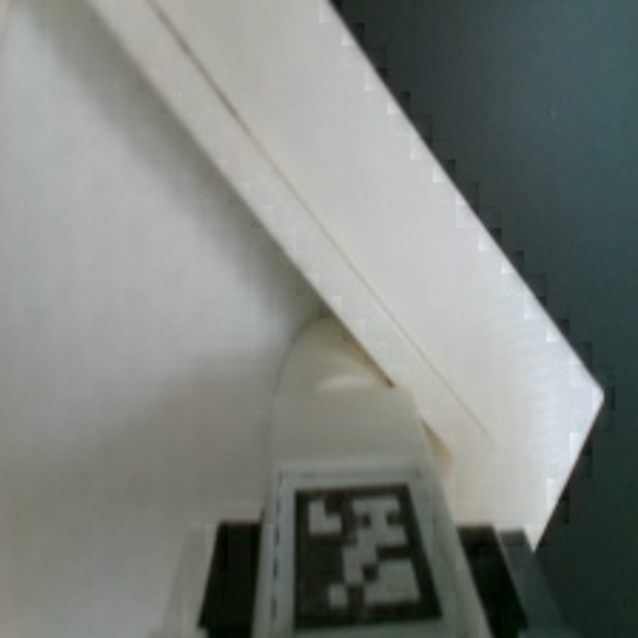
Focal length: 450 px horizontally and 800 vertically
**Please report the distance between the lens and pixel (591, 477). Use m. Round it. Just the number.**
0.14

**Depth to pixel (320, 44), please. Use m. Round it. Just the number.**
0.09

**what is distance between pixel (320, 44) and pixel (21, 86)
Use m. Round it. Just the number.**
0.08

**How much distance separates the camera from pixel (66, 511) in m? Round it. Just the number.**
0.13

